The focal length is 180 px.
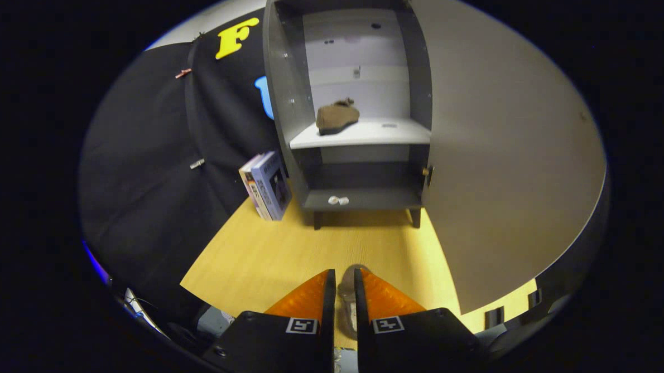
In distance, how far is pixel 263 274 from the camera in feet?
0.655

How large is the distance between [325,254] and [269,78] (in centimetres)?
23.6

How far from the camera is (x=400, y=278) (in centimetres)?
16.9

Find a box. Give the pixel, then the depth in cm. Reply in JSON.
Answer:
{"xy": [268, 184], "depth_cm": 25.8}

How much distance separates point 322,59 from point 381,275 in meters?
0.341

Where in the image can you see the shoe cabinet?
(413,70)

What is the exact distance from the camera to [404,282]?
162mm

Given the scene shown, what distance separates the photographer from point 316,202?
22.9cm

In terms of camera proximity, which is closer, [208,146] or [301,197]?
[301,197]

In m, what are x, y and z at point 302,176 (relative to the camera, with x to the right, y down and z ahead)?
(-0.037, -0.015, 0.227)

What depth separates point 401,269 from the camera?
0.587ft

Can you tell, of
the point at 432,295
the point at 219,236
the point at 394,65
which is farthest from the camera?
the point at 219,236

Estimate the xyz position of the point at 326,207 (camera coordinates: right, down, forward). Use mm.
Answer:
(-7, 28, 218)

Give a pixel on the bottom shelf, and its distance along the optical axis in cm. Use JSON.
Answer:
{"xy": [369, 199], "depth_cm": 21.9}

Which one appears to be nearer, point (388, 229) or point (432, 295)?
point (432, 295)

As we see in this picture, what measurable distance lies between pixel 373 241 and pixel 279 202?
0.165 meters

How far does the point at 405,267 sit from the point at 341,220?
125 millimetres

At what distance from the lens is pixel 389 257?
7.81 inches

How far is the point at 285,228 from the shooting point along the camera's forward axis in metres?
0.273

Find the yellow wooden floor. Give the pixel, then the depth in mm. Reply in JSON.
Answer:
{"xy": [274, 254], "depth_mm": 229}

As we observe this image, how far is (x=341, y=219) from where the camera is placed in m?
0.275
